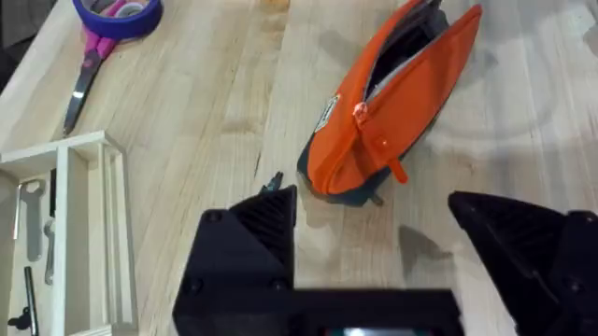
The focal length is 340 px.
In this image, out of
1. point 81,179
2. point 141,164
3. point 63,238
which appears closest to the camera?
point 63,238

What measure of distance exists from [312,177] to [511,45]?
0.304 metres

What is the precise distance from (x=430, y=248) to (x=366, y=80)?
6.31 inches

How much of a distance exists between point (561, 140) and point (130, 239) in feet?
1.426

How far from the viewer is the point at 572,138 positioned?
0.347 meters

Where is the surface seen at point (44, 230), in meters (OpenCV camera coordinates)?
(-0.234, 0.054, 0.317)

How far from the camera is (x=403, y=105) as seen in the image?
278mm

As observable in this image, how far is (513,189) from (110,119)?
424mm

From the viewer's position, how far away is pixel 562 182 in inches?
12.90

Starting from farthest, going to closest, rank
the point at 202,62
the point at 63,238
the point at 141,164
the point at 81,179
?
the point at 202,62
the point at 141,164
the point at 81,179
the point at 63,238

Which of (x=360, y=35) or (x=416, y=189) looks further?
(x=360, y=35)

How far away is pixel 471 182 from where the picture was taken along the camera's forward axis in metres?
0.331

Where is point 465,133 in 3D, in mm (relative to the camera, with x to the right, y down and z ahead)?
(176, -40, 354)

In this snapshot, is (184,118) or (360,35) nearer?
(184,118)

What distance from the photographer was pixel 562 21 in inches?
16.32

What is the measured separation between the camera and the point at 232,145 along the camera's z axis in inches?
14.09

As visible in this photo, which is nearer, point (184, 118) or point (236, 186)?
point (236, 186)

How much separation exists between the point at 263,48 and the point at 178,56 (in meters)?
0.102

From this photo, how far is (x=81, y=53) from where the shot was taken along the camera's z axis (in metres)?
0.421

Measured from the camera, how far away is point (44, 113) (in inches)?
15.18

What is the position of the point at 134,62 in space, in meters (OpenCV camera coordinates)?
(-0.196, -0.133, 0.412)

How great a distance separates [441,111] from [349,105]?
0.156 m

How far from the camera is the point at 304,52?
408 millimetres
